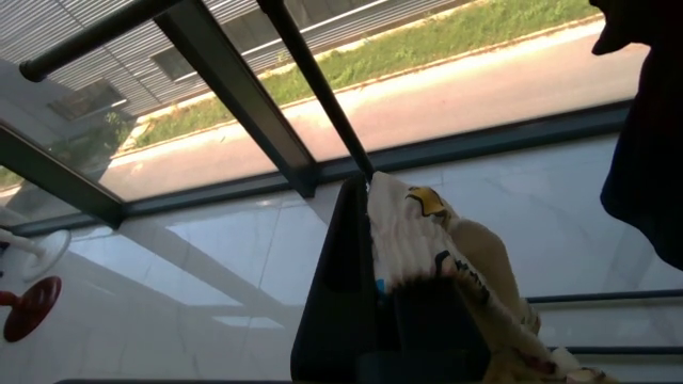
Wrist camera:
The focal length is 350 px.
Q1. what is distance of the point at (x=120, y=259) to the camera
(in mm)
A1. 1652 mm

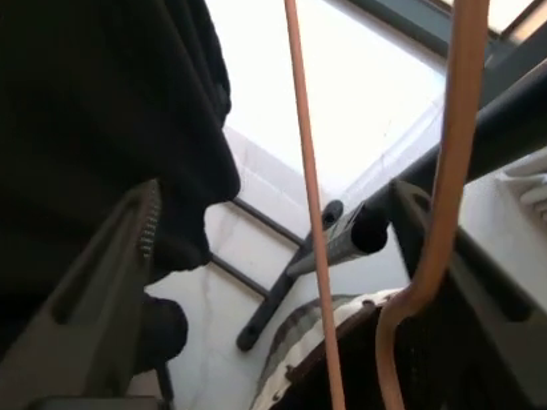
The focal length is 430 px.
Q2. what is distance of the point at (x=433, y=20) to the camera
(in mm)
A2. 1070 mm

